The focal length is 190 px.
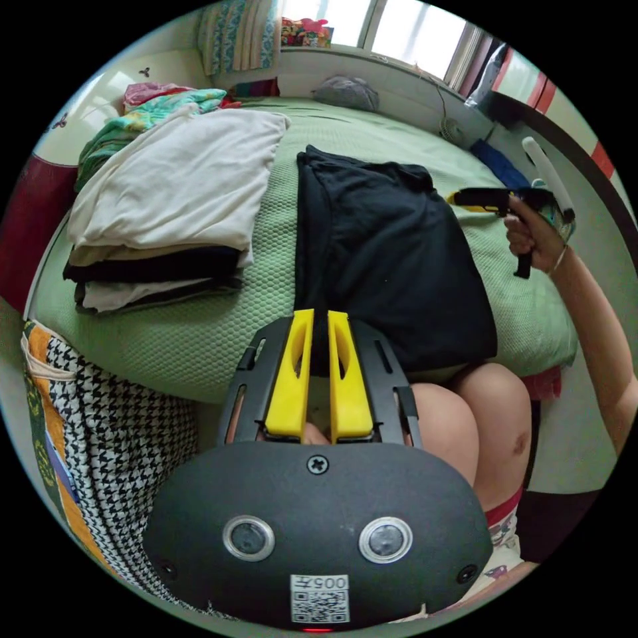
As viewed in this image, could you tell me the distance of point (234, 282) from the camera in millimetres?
209

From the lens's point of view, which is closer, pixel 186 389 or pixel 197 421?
pixel 186 389

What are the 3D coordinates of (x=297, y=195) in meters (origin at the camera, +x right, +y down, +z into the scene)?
(-0.042, -0.224, 0.274)

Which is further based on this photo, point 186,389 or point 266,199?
point 266,199

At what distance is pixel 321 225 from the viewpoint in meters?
0.246

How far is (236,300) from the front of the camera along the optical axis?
0.220 meters

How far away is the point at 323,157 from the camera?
11.83 inches

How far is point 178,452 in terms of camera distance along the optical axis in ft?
1.337

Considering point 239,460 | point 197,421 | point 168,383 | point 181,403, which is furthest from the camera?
point 197,421

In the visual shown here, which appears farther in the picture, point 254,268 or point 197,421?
point 197,421

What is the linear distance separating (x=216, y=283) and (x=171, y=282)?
0.068 m

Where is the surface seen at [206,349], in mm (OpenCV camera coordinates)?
(-142, 29, 203)

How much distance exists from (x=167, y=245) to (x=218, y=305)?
96mm

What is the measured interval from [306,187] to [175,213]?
210 millimetres

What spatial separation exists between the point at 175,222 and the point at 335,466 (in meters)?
0.257

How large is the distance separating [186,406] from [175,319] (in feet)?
1.645

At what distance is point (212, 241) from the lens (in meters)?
0.165

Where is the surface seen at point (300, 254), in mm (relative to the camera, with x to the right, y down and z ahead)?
(-29, -96, 242)

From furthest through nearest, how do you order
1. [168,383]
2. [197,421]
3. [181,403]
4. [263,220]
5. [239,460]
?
[197,421] → [181,403] → [263,220] → [168,383] → [239,460]

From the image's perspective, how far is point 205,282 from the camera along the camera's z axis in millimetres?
202

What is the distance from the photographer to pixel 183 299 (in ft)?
0.680

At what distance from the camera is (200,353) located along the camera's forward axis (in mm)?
203

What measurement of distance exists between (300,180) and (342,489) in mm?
394
